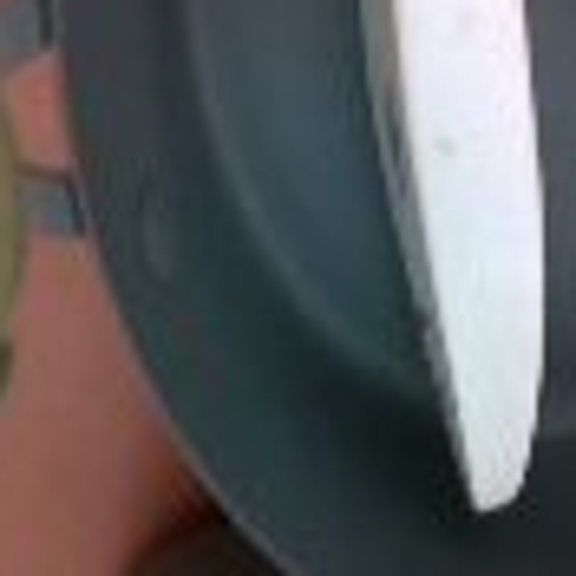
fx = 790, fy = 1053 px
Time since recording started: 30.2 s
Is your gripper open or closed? Can't tell from this view
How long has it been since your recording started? 30.2 s
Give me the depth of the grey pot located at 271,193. ~0.143 m
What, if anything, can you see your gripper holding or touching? Can't tell from this view
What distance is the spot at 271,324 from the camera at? ~0.140 m
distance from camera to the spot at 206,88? ~0.137 m
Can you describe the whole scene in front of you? A dark grey, round-sided pan or pot fills most of the blurry close-up view, with a long white tapered piece extending over it from the top. A reddish-brown surface shows at the left, along with some grey pieces and part of a yellowish-green object at the edge.
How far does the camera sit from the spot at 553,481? ~0.138 m
